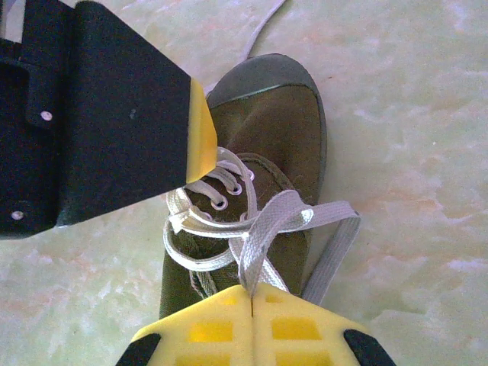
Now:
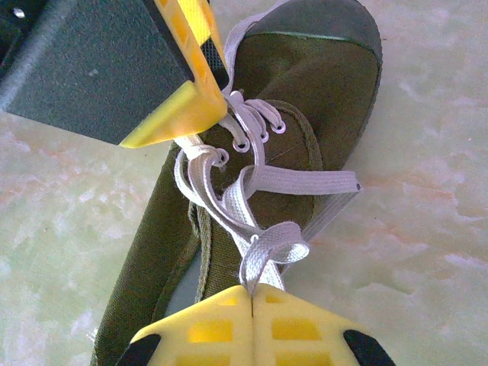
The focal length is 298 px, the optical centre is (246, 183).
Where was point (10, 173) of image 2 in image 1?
[38, 287]
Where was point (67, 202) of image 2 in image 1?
[89, 301]
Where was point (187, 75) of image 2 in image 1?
moved
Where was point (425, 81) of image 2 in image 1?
[377, 102]
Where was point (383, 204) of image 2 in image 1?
[371, 228]
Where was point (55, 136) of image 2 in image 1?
[70, 243]
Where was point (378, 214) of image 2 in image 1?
[369, 239]
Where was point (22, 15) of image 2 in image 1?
moved
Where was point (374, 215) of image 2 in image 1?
[366, 241]
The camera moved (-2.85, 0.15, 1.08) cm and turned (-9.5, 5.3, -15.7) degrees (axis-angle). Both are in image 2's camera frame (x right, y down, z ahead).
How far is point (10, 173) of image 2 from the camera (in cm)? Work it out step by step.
Match in image 1: (38, 287)
Lens distortion: small
With the camera's turn undone = (38, 287) rotated by (9.5, -5.3, 15.7) degrees = (-14, 175)
Shift in x = -14 - 10 = -24 px
Pixels from centre = -14 - 246 = -260 px
Depth = (focal length * move right - pixels from centre * move ahead) / shift = (298 * (-2.85) - (-260) * 1.08) / (-24) = (-849.3 - (-280.8)) / (-24) = -568.5 / (-24) = 23.7 cm
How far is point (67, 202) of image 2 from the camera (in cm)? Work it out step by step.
Match in image 1: (89, 301)
Lens distortion: small
With the camera's turn undone = (89, 301) rotated by (9.5, -5.3, 15.7) degrees = (39, 202)
Shift in x = 39 - 67 = -28 px
Pixels from centre = 39 - 246 = -207 px
Depth = (focal length * move right - pixels from centre * move ahead) / shift = (298 * (-2.85) - (-207) * 1.08) / (-28) = (-849.3 - (-223.56)) / (-28) = -625.74 / (-28) = 22.3 cm
